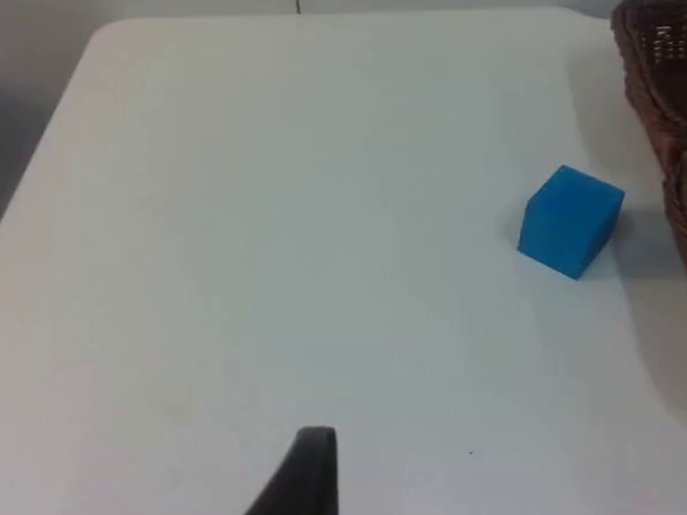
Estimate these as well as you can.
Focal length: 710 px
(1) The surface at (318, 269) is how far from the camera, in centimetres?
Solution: Roughly 52.5 centimetres.
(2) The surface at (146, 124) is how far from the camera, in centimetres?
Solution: Roughly 65.1 centimetres.
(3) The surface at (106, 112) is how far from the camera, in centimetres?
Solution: Roughly 66.6 centimetres.
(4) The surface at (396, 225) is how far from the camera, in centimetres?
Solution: Roughly 55.0 centimetres.
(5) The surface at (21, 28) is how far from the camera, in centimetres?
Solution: Roughly 77.7 centimetres.
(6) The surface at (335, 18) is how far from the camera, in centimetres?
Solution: Roughly 75.5 centimetres.
